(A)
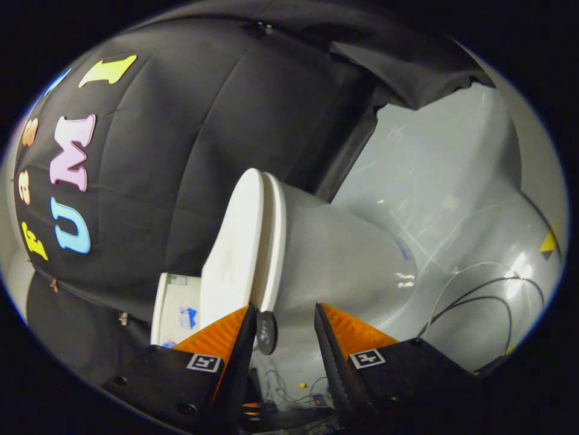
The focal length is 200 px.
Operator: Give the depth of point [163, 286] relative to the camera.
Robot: ~48.6cm
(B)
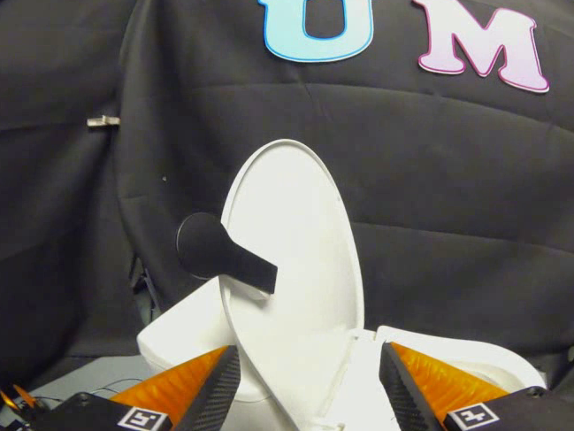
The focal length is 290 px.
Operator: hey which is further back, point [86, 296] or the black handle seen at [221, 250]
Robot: Point [86, 296]
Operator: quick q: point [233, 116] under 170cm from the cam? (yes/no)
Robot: Yes
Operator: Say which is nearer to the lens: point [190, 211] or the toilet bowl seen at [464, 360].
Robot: The toilet bowl seen at [464, 360]
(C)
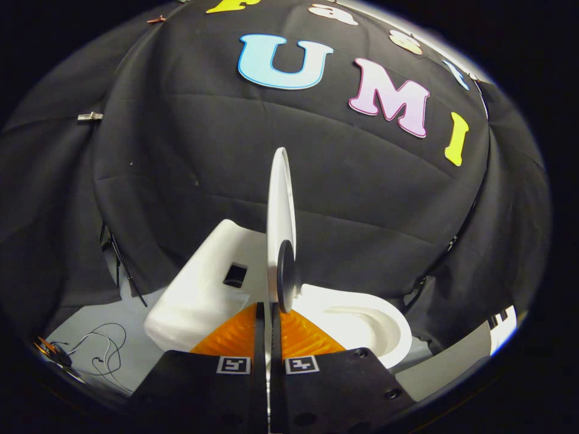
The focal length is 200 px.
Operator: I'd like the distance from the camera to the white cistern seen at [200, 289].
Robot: ~27.2cm
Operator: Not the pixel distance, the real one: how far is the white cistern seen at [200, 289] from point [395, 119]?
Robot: ~85.9cm
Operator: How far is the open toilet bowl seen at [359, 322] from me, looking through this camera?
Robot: ~59.1cm
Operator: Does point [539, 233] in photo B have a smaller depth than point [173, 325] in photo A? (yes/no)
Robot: No
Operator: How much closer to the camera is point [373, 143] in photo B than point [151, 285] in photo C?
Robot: 15.7cm
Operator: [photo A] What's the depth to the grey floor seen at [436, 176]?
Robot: ~43.5cm
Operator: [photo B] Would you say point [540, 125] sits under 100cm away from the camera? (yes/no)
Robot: Yes
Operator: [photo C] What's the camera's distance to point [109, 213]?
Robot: ~57.5cm
